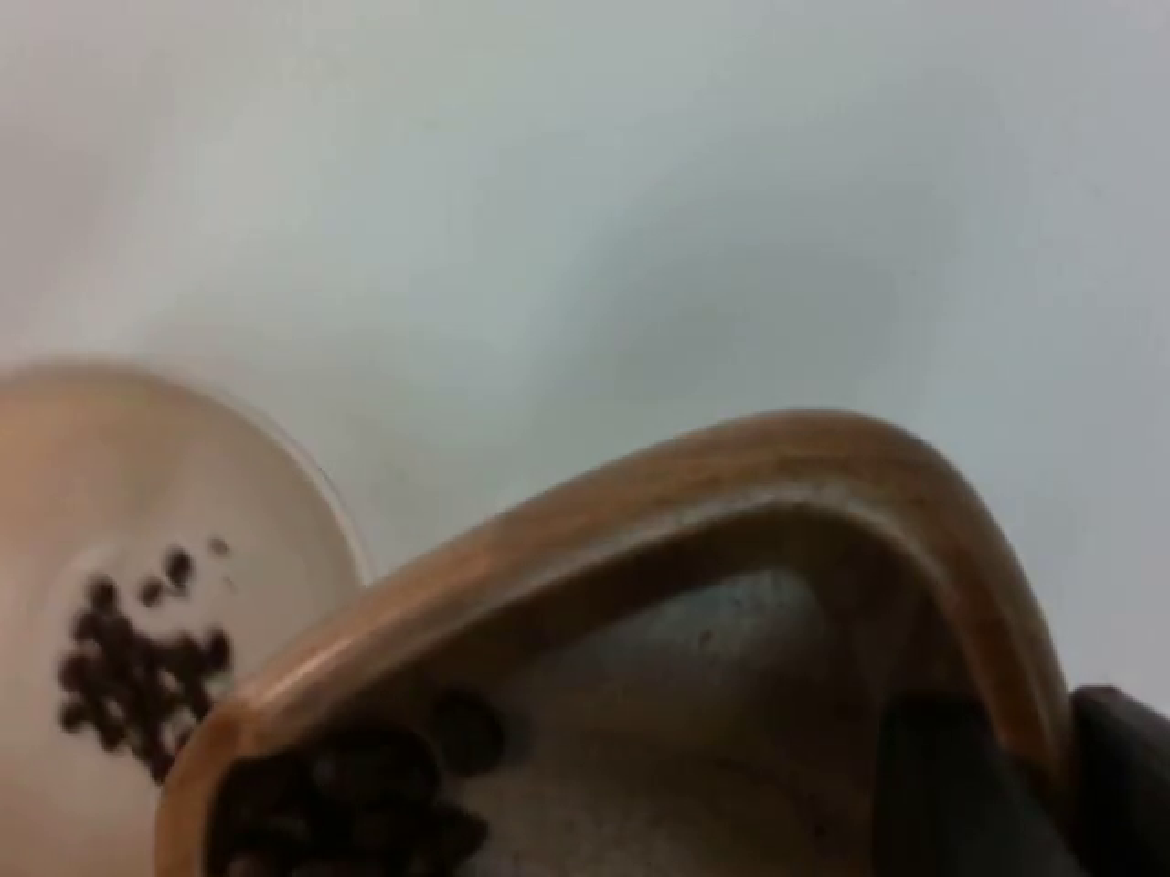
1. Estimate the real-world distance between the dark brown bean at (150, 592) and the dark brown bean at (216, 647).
~2.8 cm
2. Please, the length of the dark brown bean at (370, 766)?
~1.3 cm
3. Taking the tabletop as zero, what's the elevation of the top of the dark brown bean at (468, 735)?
~22.6 cm
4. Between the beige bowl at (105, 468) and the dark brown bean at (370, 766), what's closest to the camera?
the dark brown bean
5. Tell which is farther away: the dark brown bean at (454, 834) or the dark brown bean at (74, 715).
the dark brown bean at (74, 715)
